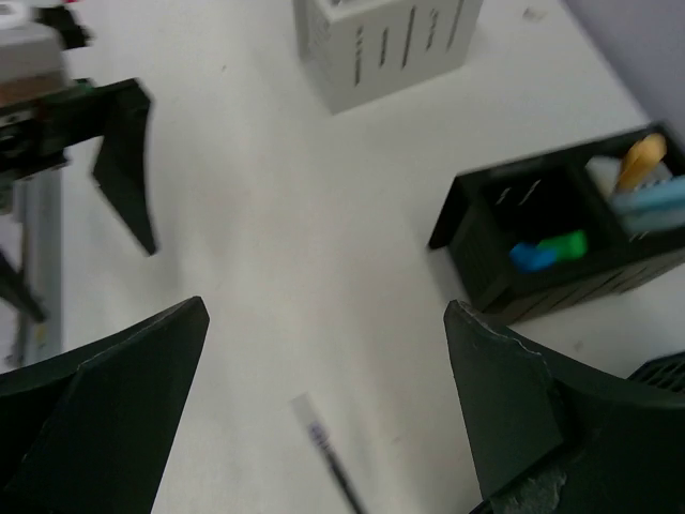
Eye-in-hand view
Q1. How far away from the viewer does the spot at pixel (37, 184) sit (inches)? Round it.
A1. Around 19in

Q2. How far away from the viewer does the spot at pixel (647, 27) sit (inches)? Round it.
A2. Around 20in

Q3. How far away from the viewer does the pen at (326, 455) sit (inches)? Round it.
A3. Around 14in

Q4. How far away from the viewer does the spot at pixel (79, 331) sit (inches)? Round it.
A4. Around 16in

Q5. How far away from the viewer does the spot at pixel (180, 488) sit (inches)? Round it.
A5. Around 14in

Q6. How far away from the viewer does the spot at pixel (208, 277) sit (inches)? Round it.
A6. Around 17in

